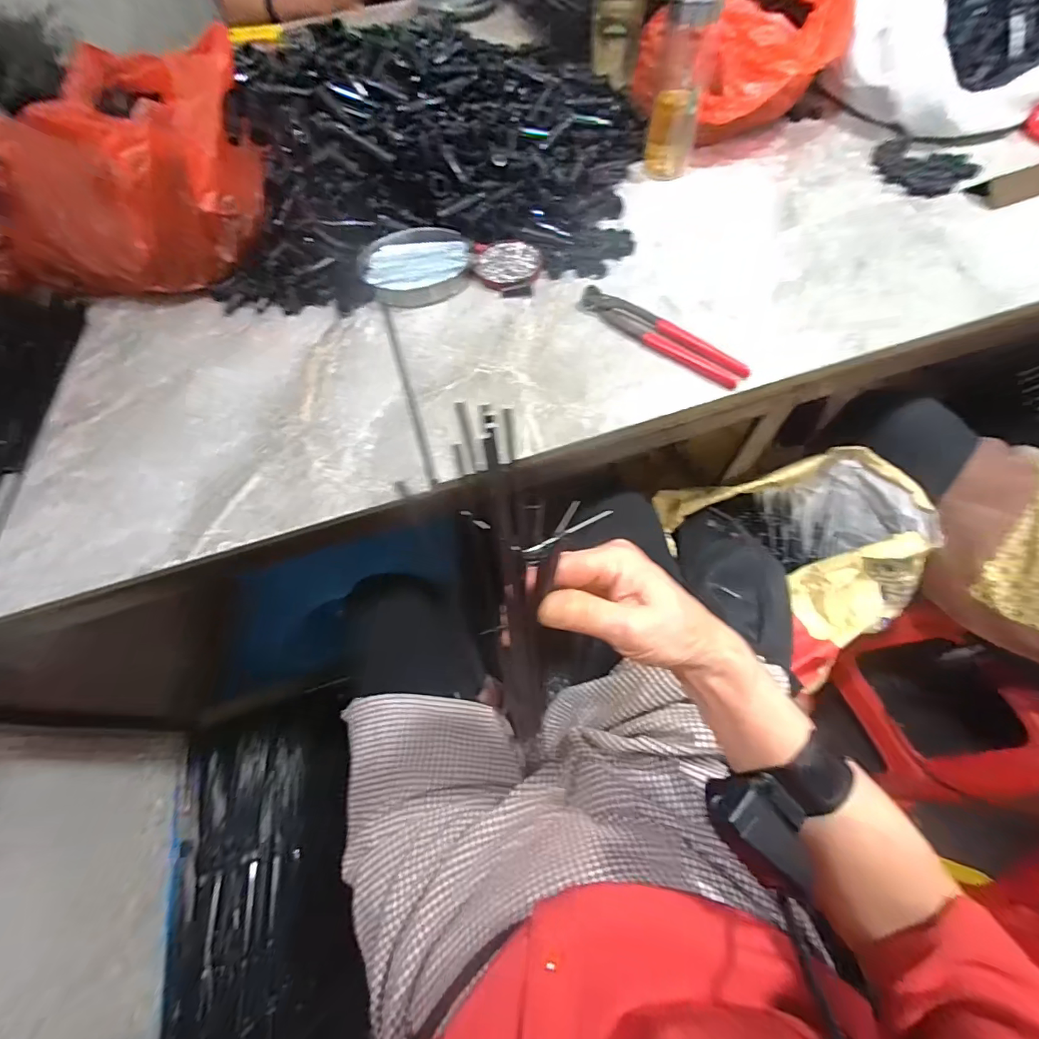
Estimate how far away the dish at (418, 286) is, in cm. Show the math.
Edges: (358, 266), (468, 267)
Real size across the line of sight ≈ 13.4 cm
Size in the image = √((468 − 358)² + (267 − 266)²) = 110 px
Focal length ≈ 460 px
Distance from the camera = focal length × real size / size in the image = 460 × 13.4 / 110 = 56.0 cm
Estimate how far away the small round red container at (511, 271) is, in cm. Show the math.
Edges: (471, 266), (542, 266)
Real size across the line of sight ≈ 8.8 cm
Size in the image = 542 − 471 = 71 px
Distance from the camera = focal length × real size / size in the image = 460 × 8.8 / 71 = 57.0 cm
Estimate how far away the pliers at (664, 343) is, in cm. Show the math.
Edges: (581, 295), (744, 380)
Real size across the line of sight ≈ 20.0 cm
Size in the image = √((744 − 581)² + (380 − 295)²) = 184 px
Distance from the camera = focal length × real size / size in the image = 460 × 20.0 / 184 = 50.0 cm
